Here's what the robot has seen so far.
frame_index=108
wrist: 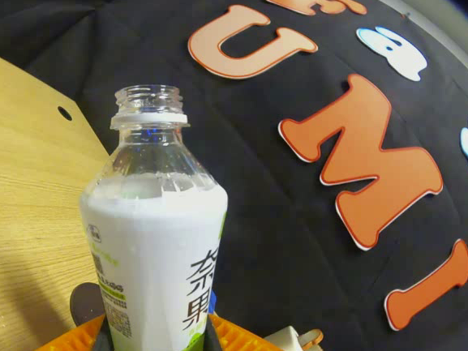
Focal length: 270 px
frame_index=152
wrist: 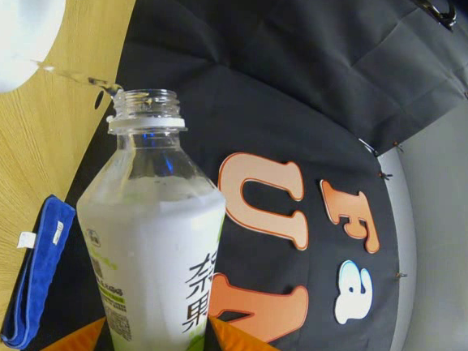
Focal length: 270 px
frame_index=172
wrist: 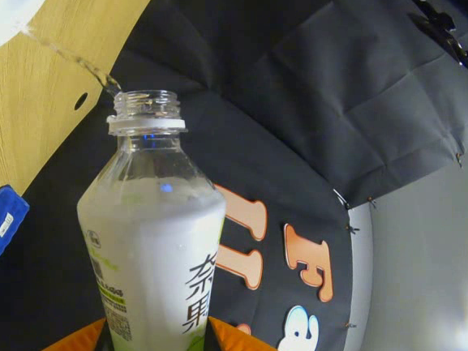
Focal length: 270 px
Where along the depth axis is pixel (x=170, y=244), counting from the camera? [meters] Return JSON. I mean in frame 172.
{"answer_m": 0.074}

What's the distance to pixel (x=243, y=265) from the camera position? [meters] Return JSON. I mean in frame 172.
{"answer_m": 0.630}

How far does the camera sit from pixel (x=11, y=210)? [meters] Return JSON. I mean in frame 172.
{"answer_m": 0.411}

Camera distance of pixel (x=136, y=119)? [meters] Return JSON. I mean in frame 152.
{"answer_m": 0.084}

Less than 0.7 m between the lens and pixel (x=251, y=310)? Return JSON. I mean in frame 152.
{"answer": true}

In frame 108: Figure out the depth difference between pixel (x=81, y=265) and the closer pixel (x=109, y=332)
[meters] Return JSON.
{"answer_m": 0.169}

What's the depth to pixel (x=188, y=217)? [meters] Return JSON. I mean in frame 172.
{"answer_m": 0.076}

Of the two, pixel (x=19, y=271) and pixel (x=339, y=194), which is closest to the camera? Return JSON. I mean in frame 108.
{"answer": "pixel (x=19, y=271)"}

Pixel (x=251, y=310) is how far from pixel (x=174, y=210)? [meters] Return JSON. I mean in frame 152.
{"answer_m": 0.536}

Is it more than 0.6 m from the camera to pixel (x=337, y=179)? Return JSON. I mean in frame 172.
{"answer": true}

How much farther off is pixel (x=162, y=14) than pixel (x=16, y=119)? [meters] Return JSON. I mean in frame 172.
{"answer_m": 0.359}

